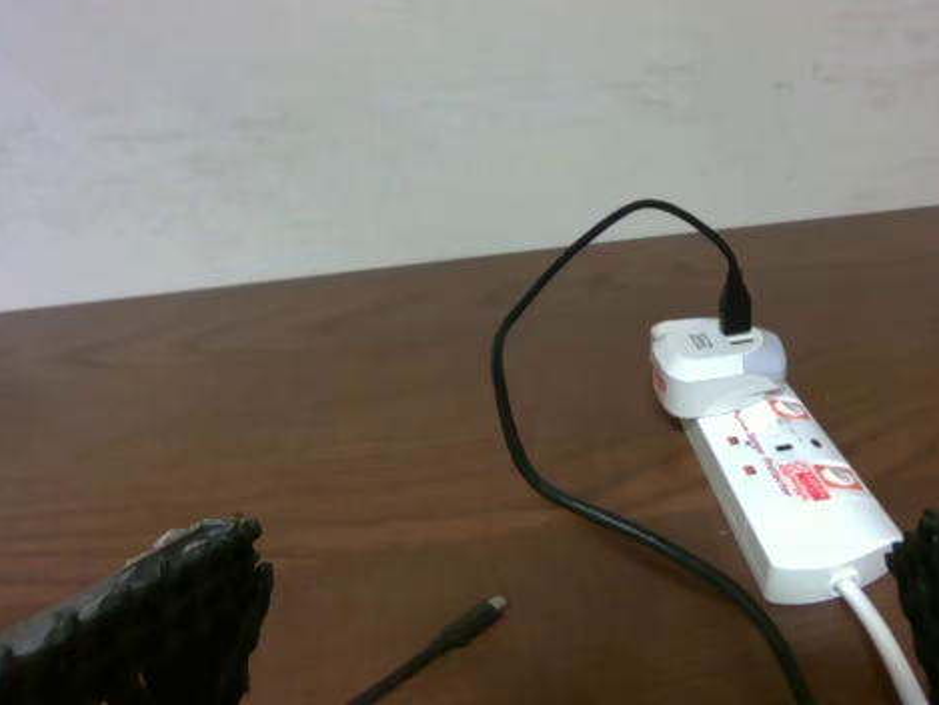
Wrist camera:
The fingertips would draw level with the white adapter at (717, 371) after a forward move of 23.2 cm.
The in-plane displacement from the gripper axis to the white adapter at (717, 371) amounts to 7.8 cm to the right and 8.5 cm down.
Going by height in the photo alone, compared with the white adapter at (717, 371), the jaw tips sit lower.
